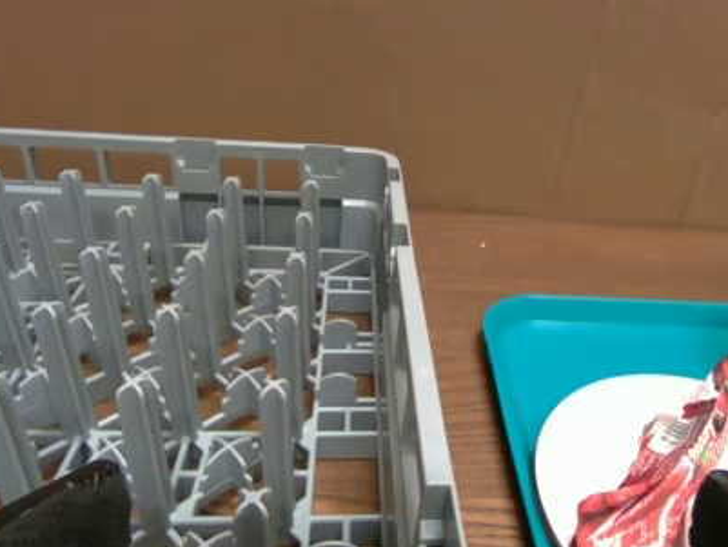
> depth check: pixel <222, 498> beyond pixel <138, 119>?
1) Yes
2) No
2)
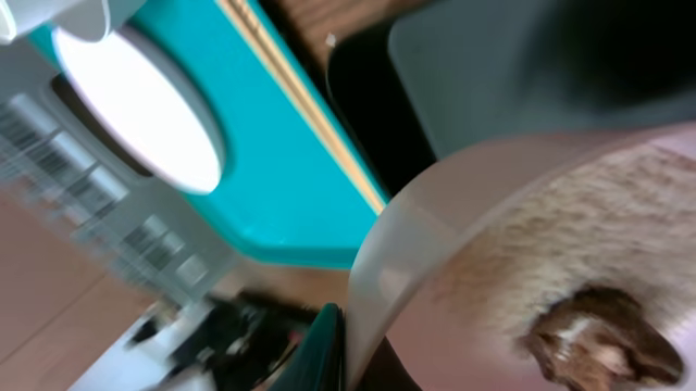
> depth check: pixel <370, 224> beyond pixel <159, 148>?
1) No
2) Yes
1)
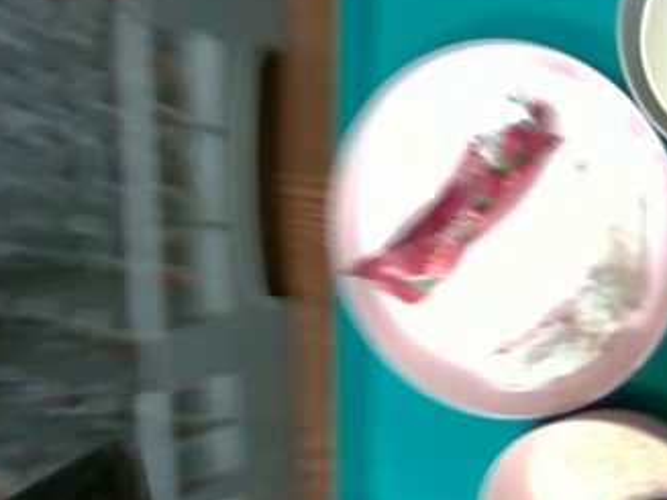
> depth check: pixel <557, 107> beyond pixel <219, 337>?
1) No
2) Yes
1)
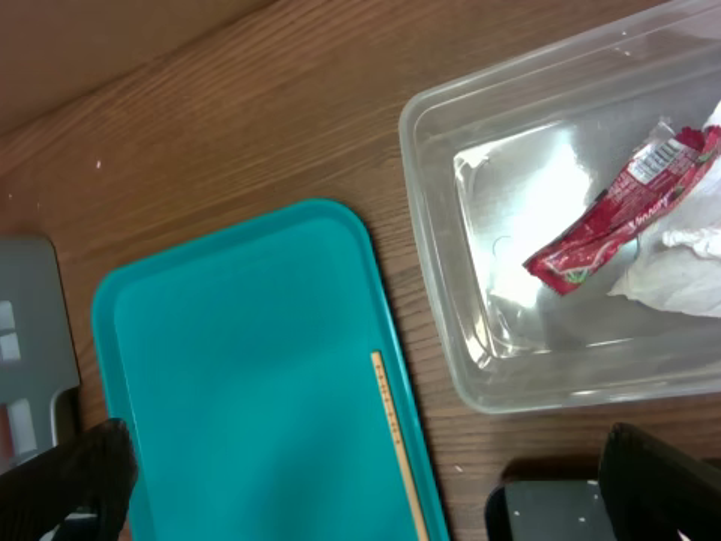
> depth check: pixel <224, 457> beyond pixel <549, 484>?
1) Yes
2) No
1)
